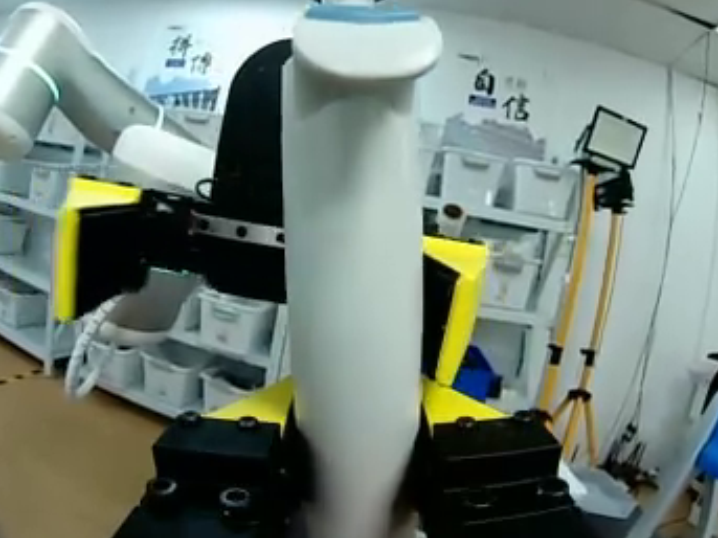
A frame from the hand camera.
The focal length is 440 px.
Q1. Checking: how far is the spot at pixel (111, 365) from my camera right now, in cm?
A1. It's roughly 201.3 cm from the lens.

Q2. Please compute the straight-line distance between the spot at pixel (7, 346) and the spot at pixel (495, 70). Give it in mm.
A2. Just about 3529 mm.

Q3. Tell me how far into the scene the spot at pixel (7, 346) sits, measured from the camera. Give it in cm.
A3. Its depth is about 217.1 cm.

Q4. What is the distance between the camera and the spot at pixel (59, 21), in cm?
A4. 37.7 cm.

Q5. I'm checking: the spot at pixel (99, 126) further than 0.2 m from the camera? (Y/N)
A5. Y

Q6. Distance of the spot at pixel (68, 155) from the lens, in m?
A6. About 2.518 m from the camera.

